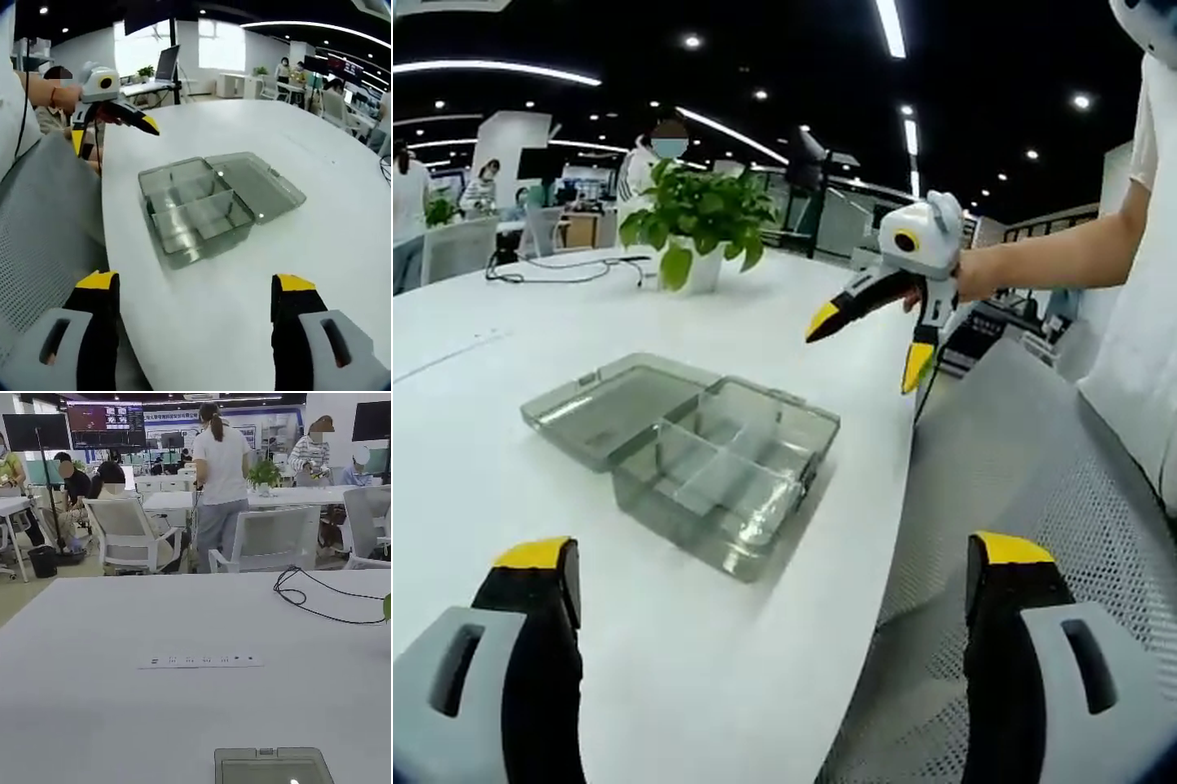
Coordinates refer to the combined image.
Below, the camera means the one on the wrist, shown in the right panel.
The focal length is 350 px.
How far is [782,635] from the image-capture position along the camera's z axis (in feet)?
0.534

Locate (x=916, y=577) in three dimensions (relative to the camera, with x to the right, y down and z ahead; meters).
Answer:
(0.102, 0.141, 0.222)

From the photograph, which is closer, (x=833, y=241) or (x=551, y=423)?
(x=551, y=423)

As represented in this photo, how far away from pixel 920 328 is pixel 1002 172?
523.0 centimetres

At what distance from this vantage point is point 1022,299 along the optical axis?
2646mm

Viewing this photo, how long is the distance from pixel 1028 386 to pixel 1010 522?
5.60 inches

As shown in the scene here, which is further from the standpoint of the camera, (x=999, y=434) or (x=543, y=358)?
(x=543, y=358)

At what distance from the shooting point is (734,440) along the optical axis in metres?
0.312

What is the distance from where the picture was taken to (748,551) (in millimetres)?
168

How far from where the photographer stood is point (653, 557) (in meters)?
0.190

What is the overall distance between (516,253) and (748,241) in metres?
2.437

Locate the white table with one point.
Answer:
(434, 474)

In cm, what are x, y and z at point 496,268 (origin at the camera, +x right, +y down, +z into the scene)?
(-86.6, -37.5, 71.7)

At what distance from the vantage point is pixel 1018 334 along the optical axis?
2346 mm

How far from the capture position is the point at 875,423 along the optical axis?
40.2 cm

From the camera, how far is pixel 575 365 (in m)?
0.368

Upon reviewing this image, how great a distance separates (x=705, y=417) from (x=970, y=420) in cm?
26.7
